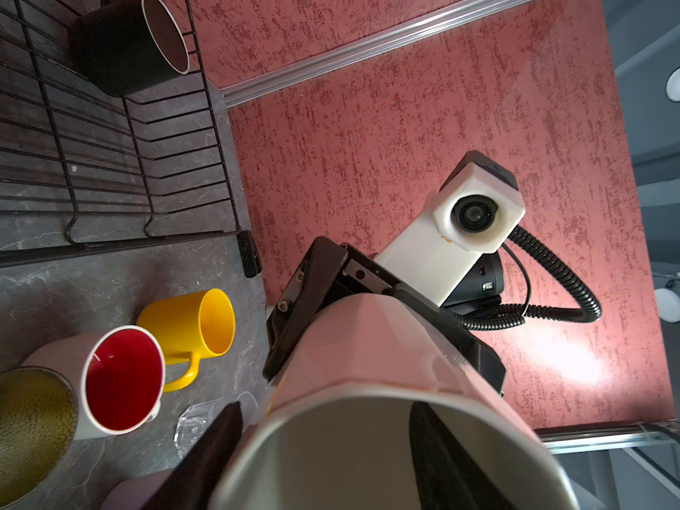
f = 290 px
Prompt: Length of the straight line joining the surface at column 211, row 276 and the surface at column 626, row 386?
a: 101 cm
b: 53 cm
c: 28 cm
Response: a

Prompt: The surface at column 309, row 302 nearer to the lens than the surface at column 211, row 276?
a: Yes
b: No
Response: a

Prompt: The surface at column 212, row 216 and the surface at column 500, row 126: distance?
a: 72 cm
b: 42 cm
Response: a

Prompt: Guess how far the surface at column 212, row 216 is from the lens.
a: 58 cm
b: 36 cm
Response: a

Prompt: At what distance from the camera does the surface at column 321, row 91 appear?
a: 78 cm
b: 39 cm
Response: a

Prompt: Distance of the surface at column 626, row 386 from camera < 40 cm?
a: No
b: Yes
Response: a

